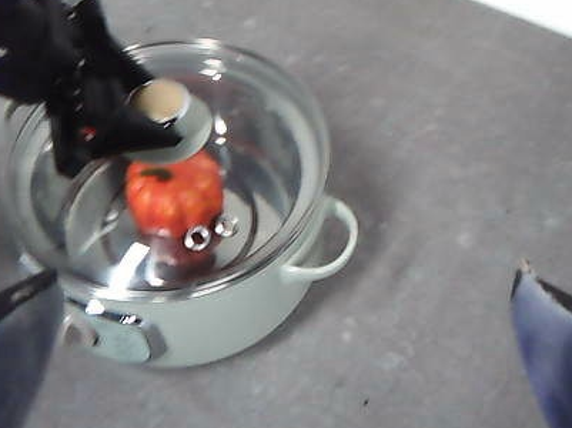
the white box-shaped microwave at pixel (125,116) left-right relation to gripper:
can't see any white box-shaped microwave
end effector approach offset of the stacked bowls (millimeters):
not visible
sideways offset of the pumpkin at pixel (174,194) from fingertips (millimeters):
left 90
